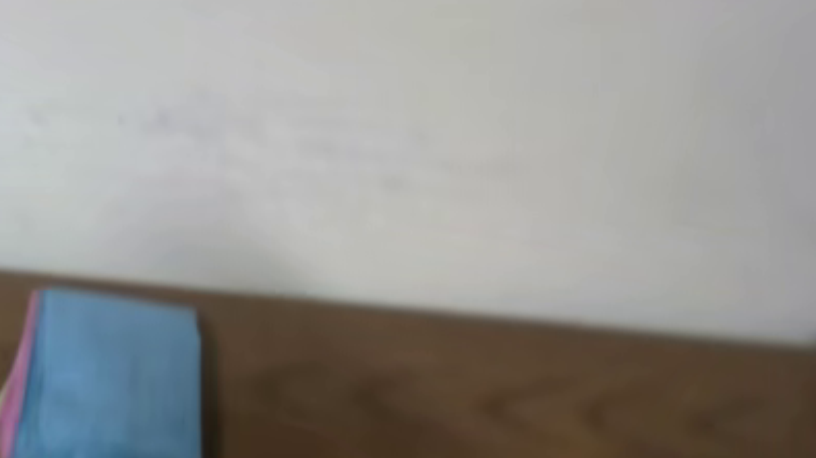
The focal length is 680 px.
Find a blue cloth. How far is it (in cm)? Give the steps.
Location: (112, 403)
Endpoints: (27, 389), (199, 415)
Apparent span = sqrt((199 - 27)^2 + (415 - 389)^2) = 174 px
True span ≈ 11.3 cm
Distance = focal length * true span / apparent span = 680 * 11.3 / 174 = 44.2 cm
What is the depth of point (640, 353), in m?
0.66
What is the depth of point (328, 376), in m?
0.59
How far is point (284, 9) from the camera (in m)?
0.48
